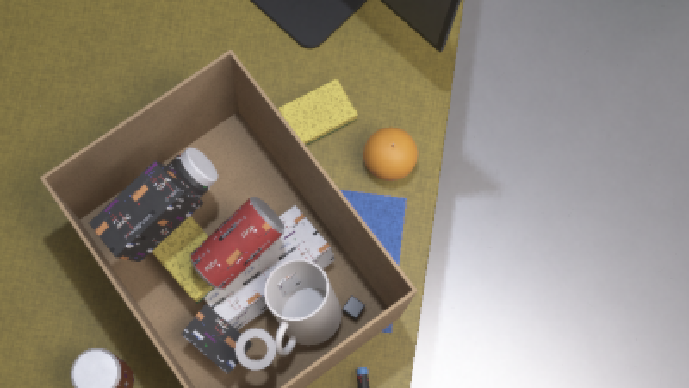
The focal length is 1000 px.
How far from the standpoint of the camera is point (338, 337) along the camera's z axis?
1438 mm

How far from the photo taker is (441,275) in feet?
6.962

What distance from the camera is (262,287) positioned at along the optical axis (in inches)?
54.66

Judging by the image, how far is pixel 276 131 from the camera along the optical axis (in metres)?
1.369

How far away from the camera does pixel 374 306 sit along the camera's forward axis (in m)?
1.453

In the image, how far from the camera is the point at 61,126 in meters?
1.506

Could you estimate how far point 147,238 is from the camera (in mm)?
1267

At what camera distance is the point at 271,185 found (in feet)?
4.901

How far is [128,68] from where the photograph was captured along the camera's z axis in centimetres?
153.7

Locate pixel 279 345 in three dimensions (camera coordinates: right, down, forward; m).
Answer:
(-0.088, 0.203, 1.335)
